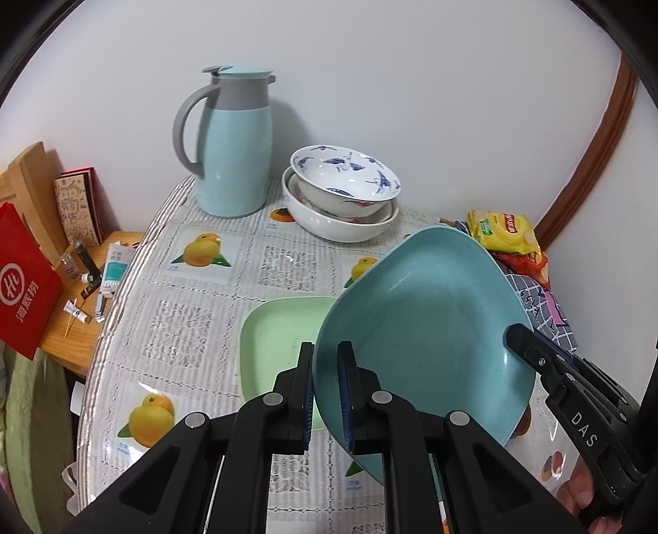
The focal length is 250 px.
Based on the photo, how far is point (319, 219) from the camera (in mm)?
334

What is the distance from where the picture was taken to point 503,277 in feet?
0.448

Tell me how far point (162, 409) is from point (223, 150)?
13.01 inches

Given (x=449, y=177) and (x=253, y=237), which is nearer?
(x=253, y=237)

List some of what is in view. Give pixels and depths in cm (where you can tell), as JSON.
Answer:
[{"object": "table", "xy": [173, 304], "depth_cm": 27.2}, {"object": "blue-patterned bowl", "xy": [348, 181], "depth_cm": 44.3}, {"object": "pale blue jug", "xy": [235, 144], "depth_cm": 29.0}, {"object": "red bag", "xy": [23, 284]}, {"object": "teal plate", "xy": [424, 325], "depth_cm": 14.2}, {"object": "wider white bowl", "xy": [341, 224], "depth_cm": 33.0}]

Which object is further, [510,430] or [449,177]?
[449,177]

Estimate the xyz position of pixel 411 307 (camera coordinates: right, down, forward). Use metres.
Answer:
(0.051, 0.013, 0.142)

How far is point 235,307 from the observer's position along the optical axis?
0.964 feet

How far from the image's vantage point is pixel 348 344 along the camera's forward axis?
0.112 metres

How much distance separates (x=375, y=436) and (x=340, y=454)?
0.673 feet

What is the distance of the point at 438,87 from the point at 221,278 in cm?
50.0

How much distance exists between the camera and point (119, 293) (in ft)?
0.848

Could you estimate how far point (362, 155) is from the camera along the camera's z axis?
42.2 centimetres

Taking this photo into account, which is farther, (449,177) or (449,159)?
(449,177)

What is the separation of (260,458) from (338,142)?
493mm

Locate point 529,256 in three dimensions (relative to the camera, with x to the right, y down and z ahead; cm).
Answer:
(50.6, -7.4, 46.9)

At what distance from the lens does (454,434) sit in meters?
0.057

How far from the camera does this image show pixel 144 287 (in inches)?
10.70
